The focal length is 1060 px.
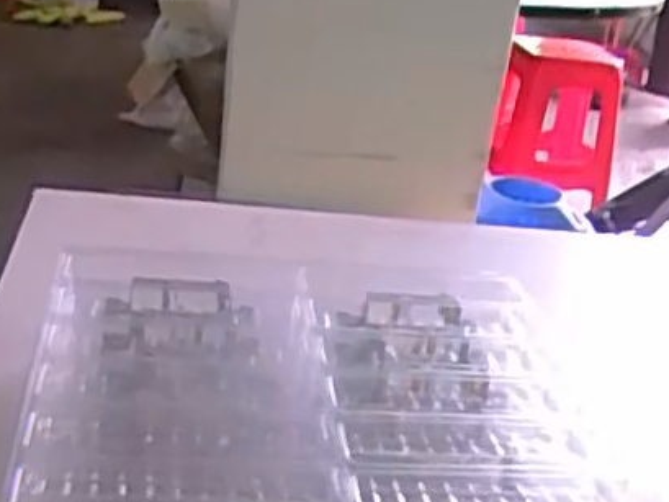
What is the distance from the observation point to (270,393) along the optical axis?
0.677m

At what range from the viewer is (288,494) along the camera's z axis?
56.6 cm

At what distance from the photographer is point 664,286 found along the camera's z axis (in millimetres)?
1174

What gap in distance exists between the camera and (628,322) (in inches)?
45.48

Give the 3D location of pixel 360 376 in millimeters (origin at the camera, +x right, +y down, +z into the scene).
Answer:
(17, 84, 694)

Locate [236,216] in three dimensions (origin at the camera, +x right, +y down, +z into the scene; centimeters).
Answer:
(-10.1, -3.4, 108.7)

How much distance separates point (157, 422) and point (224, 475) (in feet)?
0.209

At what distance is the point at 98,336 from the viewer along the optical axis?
705 mm

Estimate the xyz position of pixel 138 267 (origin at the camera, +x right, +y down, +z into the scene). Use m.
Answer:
(-0.141, 0.013, 0.759)

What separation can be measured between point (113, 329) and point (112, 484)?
0.167m

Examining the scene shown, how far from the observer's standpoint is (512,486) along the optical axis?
59.9cm

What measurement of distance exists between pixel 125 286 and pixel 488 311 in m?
0.272

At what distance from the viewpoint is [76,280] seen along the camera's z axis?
29.54 inches

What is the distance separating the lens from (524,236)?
116.6 centimetres

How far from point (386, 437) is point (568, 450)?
0.131 metres

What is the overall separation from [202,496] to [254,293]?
0.747 ft

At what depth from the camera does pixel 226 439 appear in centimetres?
61.1
